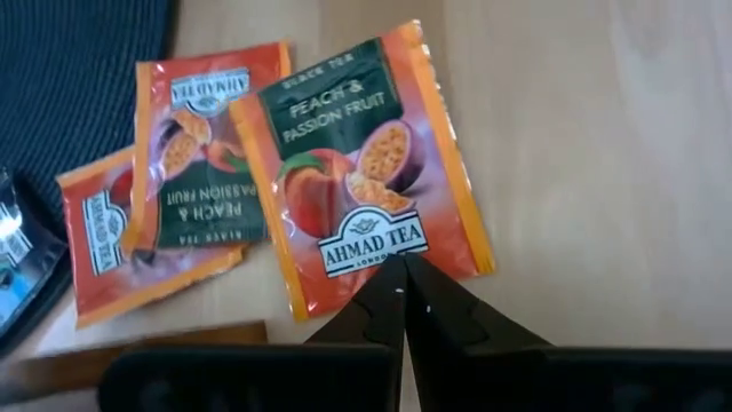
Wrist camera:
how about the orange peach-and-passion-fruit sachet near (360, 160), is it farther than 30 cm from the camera no
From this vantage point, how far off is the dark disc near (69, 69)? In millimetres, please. approx. 176 mm
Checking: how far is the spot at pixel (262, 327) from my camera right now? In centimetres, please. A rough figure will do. approx. 12 cm
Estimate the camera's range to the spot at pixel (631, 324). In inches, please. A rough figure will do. approx. 4 in
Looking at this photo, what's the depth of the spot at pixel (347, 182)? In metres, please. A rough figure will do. approx. 0.12 m
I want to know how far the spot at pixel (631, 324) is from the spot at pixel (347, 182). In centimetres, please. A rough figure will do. approx. 9 cm
